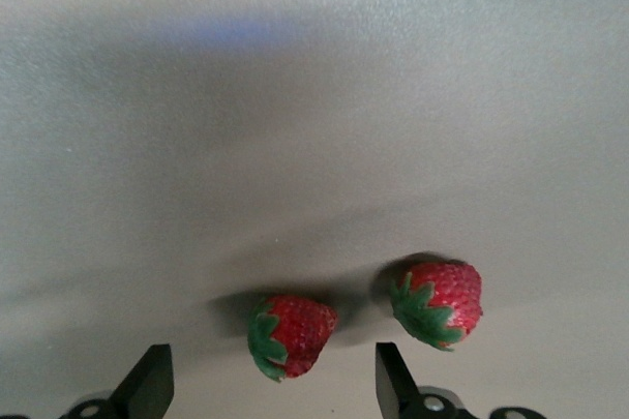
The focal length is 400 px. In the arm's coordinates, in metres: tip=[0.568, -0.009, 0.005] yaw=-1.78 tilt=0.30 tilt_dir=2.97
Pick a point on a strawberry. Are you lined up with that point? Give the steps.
Strawberry: pixel (290, 331)
Spot straight below the gripper: (274, 354)
Offset right in the picture ≈ 0.008 m
Offset up in the picture ≈ 0.022 m
Picture right, in the arm's axes = (cos(yaw), sin(yaw)) = (cos(-1.78), sin(-1.78)) = (-0.208, -0.978)
Picture up, in the arm's axes = (-sin(yaw), cos(yaw)) = (0.978, -0.208)
Move = offset right × picture right + offset up × picture up = 0.008 × (-0.208, -0.978) + 0.022 × (0.978, -0.208) = (0.020, -0.012) m
Goal = tip + move = (0.568, -0.009) + (0.020, -0.012) = (0.588, -0.021) m
Length of the move = √(0.020² + (-0.012)²) = 0.023 m
Lined up (within 0.02 m)? 0.023 ≥ 0.02, so no
